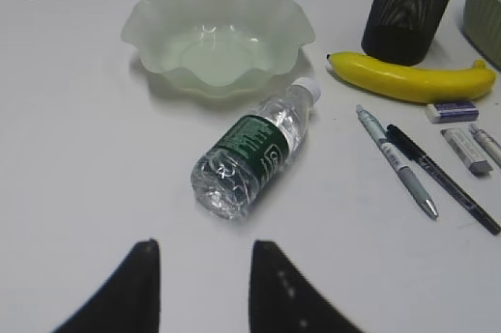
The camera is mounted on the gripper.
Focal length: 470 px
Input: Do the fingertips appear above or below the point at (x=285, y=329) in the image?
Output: above
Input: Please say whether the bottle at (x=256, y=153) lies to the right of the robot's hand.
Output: yes
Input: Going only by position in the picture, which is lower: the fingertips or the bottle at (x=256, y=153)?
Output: the fingertips
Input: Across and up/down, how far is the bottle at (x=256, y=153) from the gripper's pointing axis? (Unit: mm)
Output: right by 51, down by 80
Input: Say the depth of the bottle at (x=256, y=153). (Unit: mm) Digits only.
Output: 412
